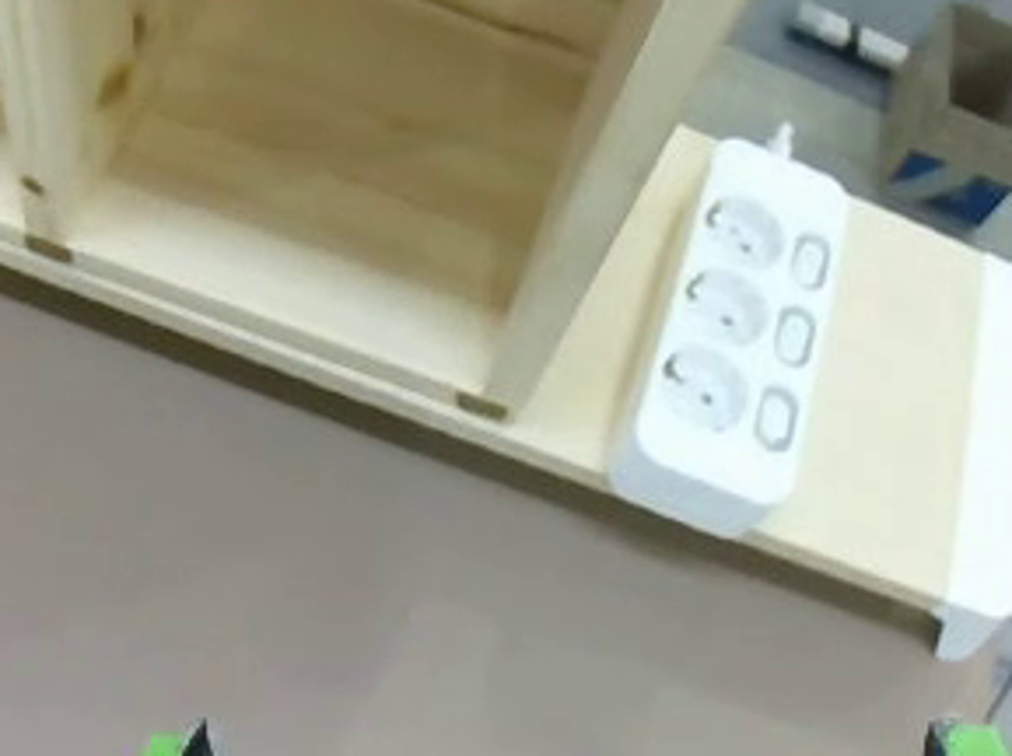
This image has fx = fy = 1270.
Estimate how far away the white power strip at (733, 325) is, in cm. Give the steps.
Physical span ≈ 6.9 cm
Opposite edges: (666, 304), (819, 353)
Span in pixels = √((819 − 666)² + (353 − 304)²) = 161 px
Distance = focal length × physical span ÷ span in pixels = 1270 × 6.9 ÷ 161 = 54.4 cm
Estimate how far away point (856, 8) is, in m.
2.112
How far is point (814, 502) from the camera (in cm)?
54.0
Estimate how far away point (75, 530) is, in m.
0.506
